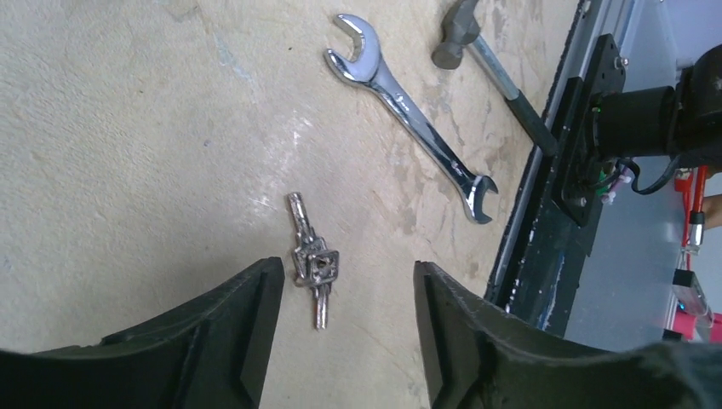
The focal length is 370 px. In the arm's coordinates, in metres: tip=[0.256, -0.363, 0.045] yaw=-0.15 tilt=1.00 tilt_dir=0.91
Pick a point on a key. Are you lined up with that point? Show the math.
Key: pixel (314, 259)
Where the gripper would land if lowered straight down: (305, 255)
Offset right in the picture ≈ 0.005 m
Offset up in the picture ≈ -0.002 m
Picture right, in the arm's axes = (cos(yaw), sin(yaw)) = (cos(-0.15), sin(-0.15)) = (0.989, -0.149)
Picture up, in the arm's axes = (-sin(yaw), cos(yaw)) = (0.149, 0.989)
Move = offset right · picture right + offset up · picture up = 0.005 · (0.989, -0.149) + (-0.002) · (0.149, 0.989) = (0.005, -0.003) m
New position = tip + move = (0.256, -0.363) + (0.005, -0.003) = (0.261, -0.366) m
Length of the move = √(0.005² + (-0.003)²) = 0.006 m
Lined up (within 0.02 m)? 0.006 < 0.02, so yes
